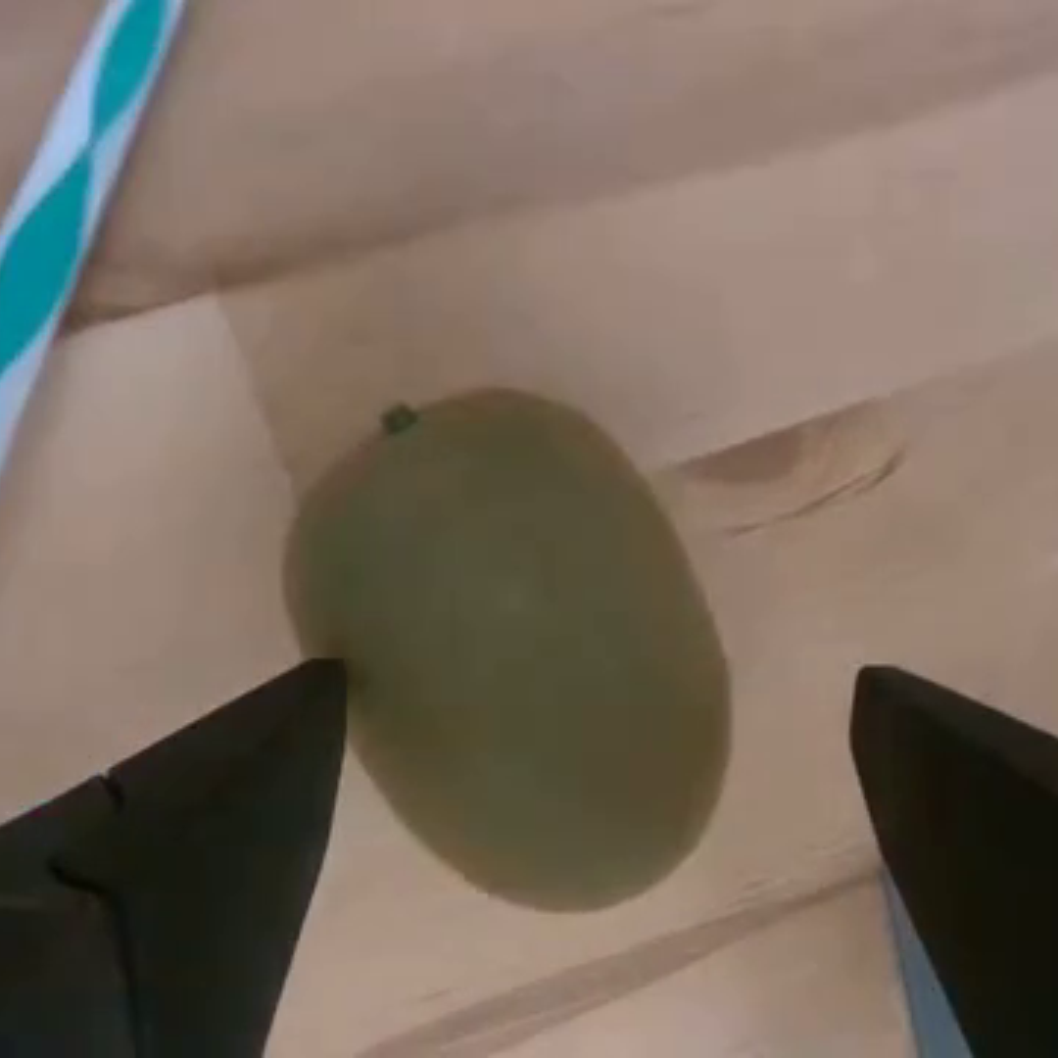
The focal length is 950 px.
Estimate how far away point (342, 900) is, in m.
0.160
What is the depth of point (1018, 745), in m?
0.082
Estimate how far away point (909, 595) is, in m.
0.170
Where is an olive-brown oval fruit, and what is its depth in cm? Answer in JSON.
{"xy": [492, 586], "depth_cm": 12.8}
